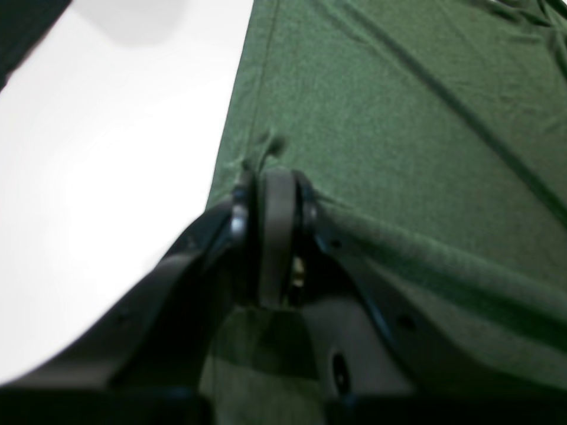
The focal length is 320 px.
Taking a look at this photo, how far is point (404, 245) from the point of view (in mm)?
227

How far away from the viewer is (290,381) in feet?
0.586

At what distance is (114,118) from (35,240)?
0.100 m

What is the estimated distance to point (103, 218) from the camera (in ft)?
0.667

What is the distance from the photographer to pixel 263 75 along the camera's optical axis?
0.285 meters

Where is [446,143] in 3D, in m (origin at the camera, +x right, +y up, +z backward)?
(0.149, 0.064, -0.300)

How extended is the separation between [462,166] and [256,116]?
0.183 metres

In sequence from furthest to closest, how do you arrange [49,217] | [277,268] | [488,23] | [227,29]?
[488,23], [227,29], [49,217], [277,268]

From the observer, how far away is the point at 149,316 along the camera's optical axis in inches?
2.39

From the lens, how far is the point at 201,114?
0.827 feet

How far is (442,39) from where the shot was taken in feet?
1.245

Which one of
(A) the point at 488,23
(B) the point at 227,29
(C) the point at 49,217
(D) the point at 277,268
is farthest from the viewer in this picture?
(A) the point at 488,23

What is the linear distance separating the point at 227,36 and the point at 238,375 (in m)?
0.274

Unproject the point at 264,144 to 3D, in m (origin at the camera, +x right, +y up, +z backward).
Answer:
(-0.015, 0.053, -0.252)

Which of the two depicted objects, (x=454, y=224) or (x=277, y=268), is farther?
(x=454, y=224)

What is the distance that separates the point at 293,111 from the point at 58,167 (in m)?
0.181

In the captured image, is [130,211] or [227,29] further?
[227,29]

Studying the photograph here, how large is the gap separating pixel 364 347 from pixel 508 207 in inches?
10.67

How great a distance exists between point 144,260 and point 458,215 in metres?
0.234

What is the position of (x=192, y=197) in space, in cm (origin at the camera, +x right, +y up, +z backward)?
(-6.4, 1.1, -22.4)

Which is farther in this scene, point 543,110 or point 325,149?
point 543,110

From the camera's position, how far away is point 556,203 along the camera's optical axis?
12.06 inches

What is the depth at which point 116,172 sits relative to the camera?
21.7 cm
